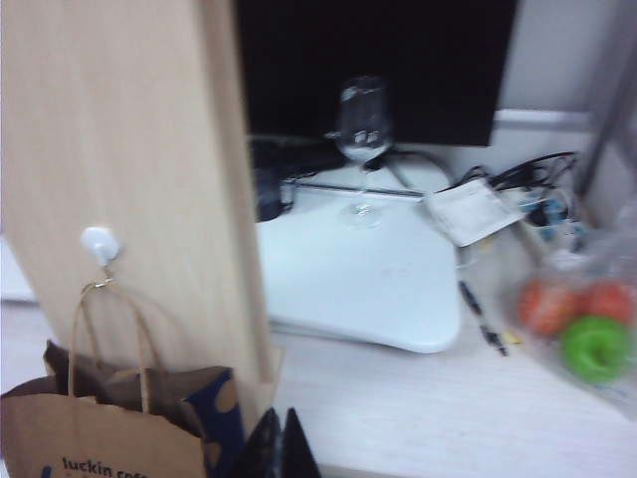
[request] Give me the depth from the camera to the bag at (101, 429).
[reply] 39.6 centimeters.
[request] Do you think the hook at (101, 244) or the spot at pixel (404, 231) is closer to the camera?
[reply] The hook at (101, 244).
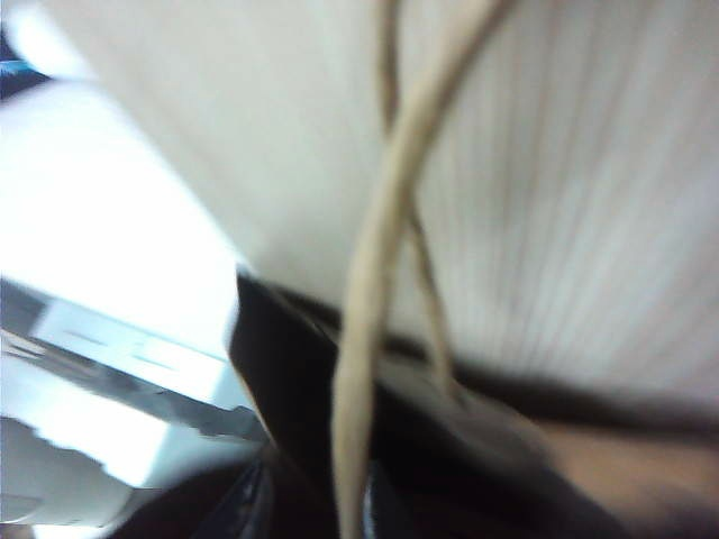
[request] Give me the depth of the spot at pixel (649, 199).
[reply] 6.5 centimeters.
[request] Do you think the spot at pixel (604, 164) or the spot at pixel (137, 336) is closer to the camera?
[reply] The spot at pixel (604, 164).
